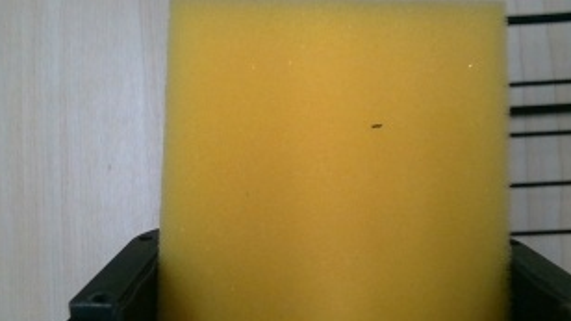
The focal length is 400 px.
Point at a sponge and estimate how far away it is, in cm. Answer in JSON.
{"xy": [334, 229], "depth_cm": 7.5}
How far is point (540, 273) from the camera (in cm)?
7.5
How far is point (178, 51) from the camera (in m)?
0.079
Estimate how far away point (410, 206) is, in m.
0.075
